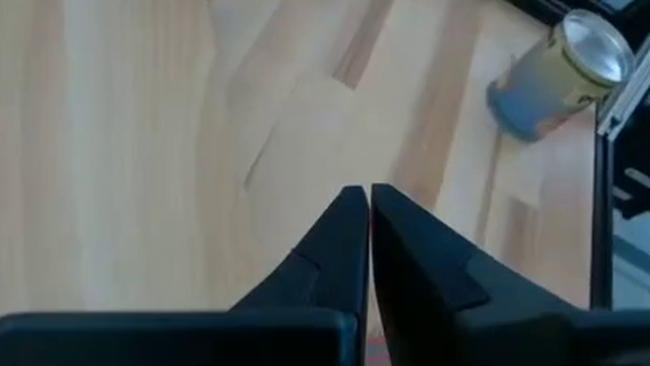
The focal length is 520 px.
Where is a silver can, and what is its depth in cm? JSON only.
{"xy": [580, 61], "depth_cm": 37.9}
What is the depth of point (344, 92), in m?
0.407
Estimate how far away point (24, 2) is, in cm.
29.5
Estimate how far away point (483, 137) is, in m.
0.438
